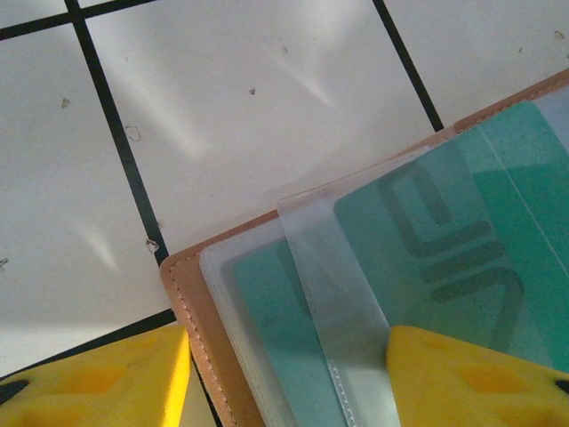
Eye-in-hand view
Input: Quick check: how far is the teal credit card at (461, 223) from point (216, 306)? Reply in plain English.
Output: The distance is about 0.073 metres.
Input: Guess how far the teal credit card at (461, 223) is from the lens. Reply in plain English.
Output: 0.100 metres from the camera.
Input: Quick one: depth of point (216, 306)? Reply in plain English.
Output: That's 0.094 metres.
Input: Now find how far point (447, 266) is from point (399, 194). Reply in plain English.
Output: 0.024 metres or so.
Input: Which sits in front relative to the camera, point (399, 194) or point (363, 68)? Reply in plain English.
Output: point (399, 194)
Input: How far is point (102, 218) from where the picture was taken? Reply in plain English.
Output: Roughly 0.103 metres from the viewpoint.
Input: What is the true 3D distance from point (361, 375) to point (102, 218)? Reply in plain English.
Output: Close to 0.085 metres.
